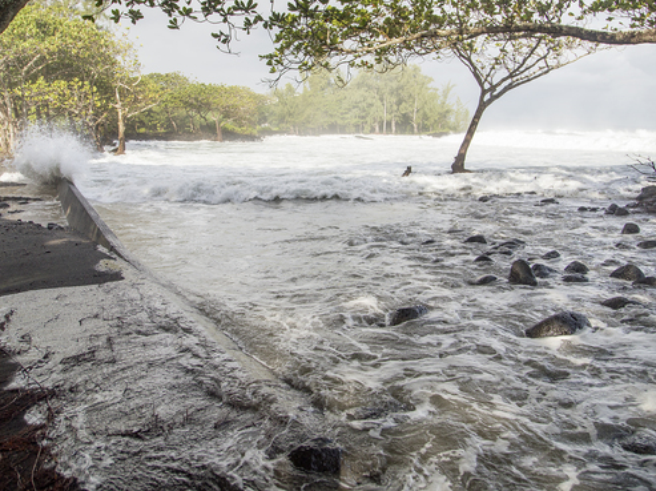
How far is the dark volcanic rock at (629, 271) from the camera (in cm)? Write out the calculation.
Opposite edges: (613, 270), (645, 277)
Physical size ≈ 34.8 cm
Size in pixels = √((645 - 613)² + (277 - 270)²) = 33 px
Focal length ≈ 410 px
Distance from the camera = focal length × physical size / size in pixels = 410 × 34.8 / 33 = 432.4 cm
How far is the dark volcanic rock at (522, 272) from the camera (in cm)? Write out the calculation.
Opposite edges: (508, 277), (535, 277)
Physical size ≈ 29.9 cm
Size in pixels = 535 - 508 = 27 px
Distance from the camera = focal length × physical size / size in pixels = 410 × 29.9 / 27 = 454.0 cm
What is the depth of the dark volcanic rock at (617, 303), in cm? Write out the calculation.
Opposite edges: (600, 303), (638, 304)
Physical size ≈ 34.0 cm
Size in pixels = √((638 - 600)² + (304 - 303)²) = 38 px
Distance from the camera = focal length × physical size / size in pixels = 410 × 34.0 / 38 = 366.8 cm
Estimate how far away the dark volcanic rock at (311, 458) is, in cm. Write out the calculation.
Opposite edges: (288, 454), (341, 460)
Physical size ≈ 22.5 cm
Size in pixels = √((341 - 288)² + (460 - 454)²) = 53 px
Distance from the camera = focal length × physical size / size in pixels = 410 × 22.5 / 53 = 174.1 cm
